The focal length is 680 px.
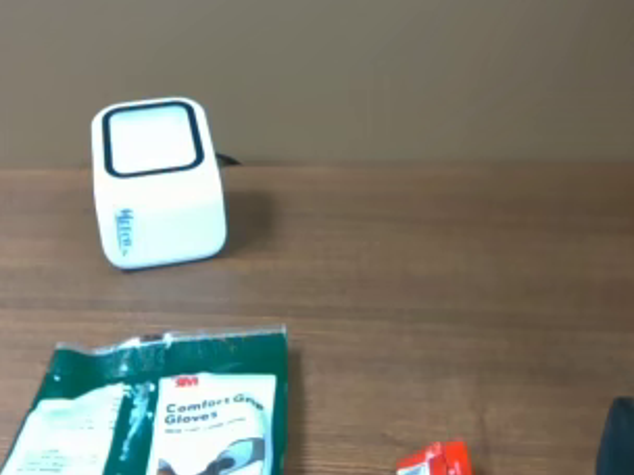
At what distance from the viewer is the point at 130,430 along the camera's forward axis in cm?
32.7

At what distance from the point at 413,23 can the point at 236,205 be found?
214mm

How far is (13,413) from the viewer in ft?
1.18

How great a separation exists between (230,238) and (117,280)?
0.298ft

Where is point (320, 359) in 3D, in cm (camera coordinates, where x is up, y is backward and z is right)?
(-6.9, -39.4, 0.1)

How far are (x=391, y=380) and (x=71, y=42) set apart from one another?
414 millimetres

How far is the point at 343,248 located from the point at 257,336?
12.6 cm

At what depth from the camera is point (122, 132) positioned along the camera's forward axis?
501mm

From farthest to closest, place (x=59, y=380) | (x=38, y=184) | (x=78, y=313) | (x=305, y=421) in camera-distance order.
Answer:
(x=38, y=184) > (x=78, y=313) > (x=59, y=380) > (x=305, y=421)

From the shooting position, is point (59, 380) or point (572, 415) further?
point (59, 380)

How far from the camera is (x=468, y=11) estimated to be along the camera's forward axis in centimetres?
55.9

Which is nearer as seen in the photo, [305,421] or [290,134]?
[305,421]

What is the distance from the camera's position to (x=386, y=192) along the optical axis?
0.57 meters

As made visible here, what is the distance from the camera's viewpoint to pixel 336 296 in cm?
44.7

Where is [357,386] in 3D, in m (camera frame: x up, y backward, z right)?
(-0.080, -0.375, 0.021)

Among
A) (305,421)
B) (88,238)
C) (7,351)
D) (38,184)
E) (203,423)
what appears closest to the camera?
(203,423)

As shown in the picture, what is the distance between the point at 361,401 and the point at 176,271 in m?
0.18

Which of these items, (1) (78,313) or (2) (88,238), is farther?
(2) (88,238)

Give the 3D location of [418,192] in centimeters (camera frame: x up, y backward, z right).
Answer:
(3.8, -57.3, 8.4)

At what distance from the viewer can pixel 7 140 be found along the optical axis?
0.63 meters

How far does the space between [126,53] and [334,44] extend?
0.611ft

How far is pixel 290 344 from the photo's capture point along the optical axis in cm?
40.6

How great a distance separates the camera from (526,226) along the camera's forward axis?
519mm
